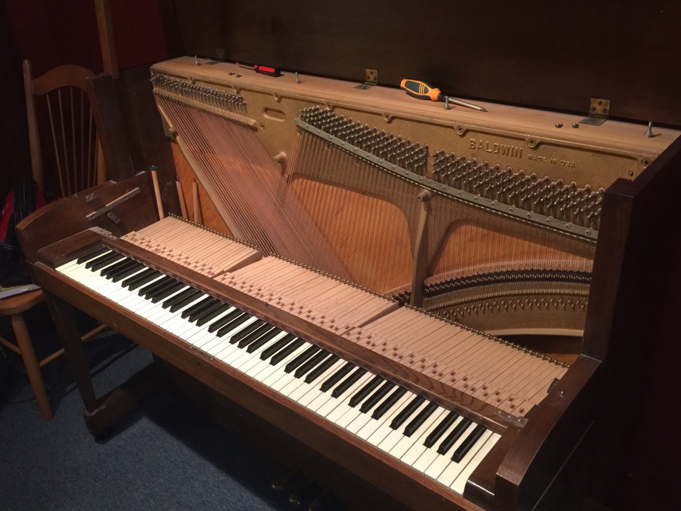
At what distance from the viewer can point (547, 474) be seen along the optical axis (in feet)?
4.31

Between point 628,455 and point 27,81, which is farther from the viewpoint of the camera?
point 27,81

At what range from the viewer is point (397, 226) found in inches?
71.0

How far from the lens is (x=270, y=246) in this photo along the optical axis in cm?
220

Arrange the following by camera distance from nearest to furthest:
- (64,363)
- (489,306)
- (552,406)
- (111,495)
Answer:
(552,406) → (489,306) → (111,495) → (64,363)

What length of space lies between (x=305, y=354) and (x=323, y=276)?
0.34 m

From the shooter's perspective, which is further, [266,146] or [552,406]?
[266,146]

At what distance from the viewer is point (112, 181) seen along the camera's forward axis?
2438 millimetres

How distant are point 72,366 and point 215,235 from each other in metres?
0.86

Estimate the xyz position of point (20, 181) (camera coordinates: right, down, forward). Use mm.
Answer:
(-1505, -346, 3045)

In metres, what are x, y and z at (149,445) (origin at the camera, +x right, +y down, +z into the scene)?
(-0.82, 0.81, 2.77)

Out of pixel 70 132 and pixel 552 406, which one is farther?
pixel 70 132

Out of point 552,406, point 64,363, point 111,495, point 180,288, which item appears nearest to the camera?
point 552,406

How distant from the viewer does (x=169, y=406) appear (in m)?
2.98

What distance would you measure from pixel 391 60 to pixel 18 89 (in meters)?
2.43

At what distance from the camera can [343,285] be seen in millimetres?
1978

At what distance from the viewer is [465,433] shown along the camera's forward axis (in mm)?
1454

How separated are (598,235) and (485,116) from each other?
1.41ft

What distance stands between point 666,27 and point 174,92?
5.10ft

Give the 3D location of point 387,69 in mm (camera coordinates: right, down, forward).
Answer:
(129, -510, 1773)

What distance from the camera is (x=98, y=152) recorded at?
292 cm

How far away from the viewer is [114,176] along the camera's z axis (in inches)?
96.0

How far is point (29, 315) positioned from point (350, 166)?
2.44 metres
